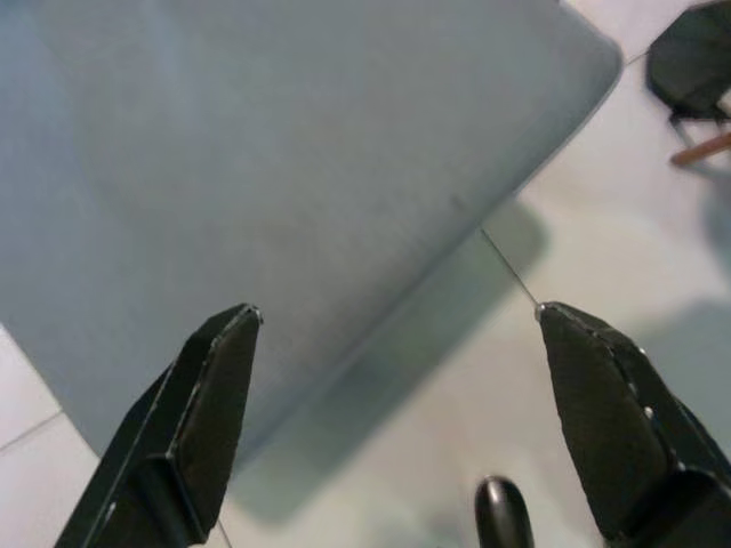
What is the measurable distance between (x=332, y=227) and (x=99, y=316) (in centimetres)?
19.0

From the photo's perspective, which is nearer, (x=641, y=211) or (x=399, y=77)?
(x=399, y=77)

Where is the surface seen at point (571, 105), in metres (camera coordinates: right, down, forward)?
(0.166, -0.135, 0.387)

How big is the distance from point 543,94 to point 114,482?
40.7cm

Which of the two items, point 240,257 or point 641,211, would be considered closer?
point 240,257

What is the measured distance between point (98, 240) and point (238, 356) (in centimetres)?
33.8

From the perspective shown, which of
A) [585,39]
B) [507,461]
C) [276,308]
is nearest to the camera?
[276,308]

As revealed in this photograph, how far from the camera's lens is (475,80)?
0.389 metres

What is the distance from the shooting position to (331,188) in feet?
1.214

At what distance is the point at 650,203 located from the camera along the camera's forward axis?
30.92 inches

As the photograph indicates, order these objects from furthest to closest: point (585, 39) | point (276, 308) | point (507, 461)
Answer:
point (507, 461) > point (585, 39) > point (276, 308)

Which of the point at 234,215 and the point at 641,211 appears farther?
the point at 641,211

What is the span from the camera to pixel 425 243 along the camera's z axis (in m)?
0.356

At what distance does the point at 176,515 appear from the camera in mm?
73

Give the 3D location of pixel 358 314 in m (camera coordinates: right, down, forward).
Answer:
(-0.009, 0.033, 0.343)

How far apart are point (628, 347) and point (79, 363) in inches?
14.77

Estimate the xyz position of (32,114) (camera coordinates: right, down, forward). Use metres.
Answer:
(-0.291, -0.133, 0.405)

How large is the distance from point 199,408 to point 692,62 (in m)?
1.019

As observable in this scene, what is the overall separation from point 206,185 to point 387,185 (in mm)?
146

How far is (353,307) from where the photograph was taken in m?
0.344

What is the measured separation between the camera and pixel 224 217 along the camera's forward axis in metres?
0.370

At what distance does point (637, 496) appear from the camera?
7.3cm

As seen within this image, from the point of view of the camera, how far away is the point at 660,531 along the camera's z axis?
2.89 inches
